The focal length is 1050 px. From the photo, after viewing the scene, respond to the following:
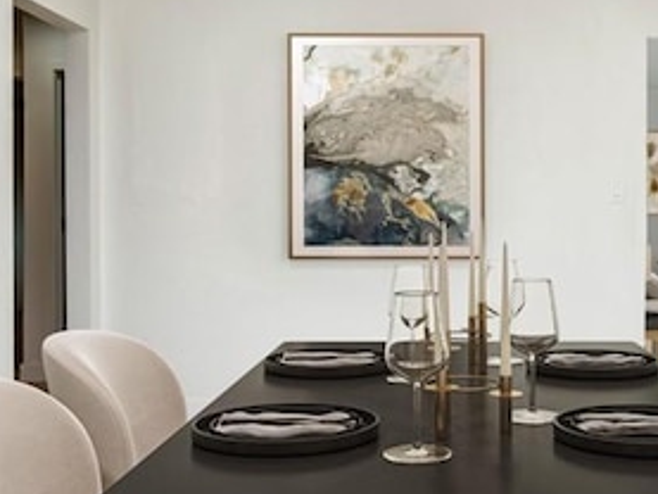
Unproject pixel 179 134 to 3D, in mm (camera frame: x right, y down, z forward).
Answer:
(-812, -624, 5903)

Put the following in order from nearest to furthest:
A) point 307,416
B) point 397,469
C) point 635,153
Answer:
point 397,469 → point 307,416 → point 635,153

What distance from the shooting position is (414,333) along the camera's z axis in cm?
160

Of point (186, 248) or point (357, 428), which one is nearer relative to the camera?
point (357, 428)

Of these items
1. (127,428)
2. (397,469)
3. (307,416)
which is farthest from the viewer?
(127,428)

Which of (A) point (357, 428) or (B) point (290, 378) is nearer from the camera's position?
(A) point (357, 428)

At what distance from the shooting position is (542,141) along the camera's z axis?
570cm

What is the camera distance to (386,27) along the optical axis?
5751mm

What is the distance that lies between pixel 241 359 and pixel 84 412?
363 centimetres

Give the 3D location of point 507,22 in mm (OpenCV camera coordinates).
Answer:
(980, -1237, 5688)

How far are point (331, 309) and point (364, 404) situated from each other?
3.79 meters

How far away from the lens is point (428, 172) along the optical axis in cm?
572

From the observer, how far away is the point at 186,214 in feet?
19.5

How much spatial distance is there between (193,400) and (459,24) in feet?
8.33

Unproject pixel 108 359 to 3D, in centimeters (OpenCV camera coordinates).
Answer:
(-49, 25, 245)

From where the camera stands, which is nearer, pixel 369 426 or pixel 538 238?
pixel 369 426

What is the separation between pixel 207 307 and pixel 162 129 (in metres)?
1.01

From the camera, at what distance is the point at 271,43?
5.82 metres

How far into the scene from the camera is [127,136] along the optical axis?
19.5ft

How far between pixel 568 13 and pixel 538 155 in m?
0.81

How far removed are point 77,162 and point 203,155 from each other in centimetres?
67

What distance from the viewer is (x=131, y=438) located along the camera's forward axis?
238 centimetres

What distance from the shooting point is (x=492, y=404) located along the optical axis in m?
2.05
